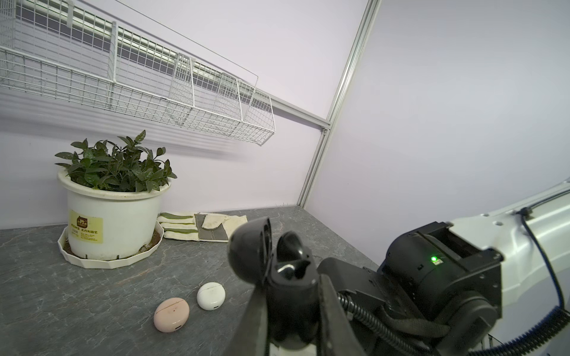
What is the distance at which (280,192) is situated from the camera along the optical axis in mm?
908

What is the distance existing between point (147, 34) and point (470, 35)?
0.894 metres

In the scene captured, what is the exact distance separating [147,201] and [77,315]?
0.172 m

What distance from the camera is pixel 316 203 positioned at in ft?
3.225

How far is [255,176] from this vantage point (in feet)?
2.543

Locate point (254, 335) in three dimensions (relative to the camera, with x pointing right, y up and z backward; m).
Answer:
(-0.011, -0.047, -0.062)

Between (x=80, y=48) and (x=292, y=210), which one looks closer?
(x=80, y=48)

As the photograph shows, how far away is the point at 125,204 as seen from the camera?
348mm

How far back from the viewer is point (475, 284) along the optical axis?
0.142m

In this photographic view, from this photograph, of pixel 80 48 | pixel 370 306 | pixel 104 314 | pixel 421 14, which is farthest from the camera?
pixel 421 14

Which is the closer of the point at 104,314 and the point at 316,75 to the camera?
the point at 104,314

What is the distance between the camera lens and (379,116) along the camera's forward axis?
0.803m

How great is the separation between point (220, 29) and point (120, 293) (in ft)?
1.840

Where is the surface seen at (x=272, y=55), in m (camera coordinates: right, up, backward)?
(-0.051, 0.347, -0.620)

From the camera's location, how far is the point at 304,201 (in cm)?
102.6

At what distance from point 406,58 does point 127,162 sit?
0.917 meters

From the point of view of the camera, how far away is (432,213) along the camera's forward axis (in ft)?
2.176
